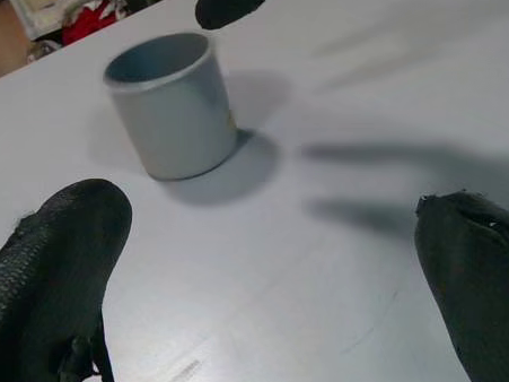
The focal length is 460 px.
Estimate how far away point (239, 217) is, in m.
0.28
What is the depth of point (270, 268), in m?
0.24
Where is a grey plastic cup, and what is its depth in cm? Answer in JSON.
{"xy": [165, 84], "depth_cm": 27.7}
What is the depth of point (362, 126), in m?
0.32
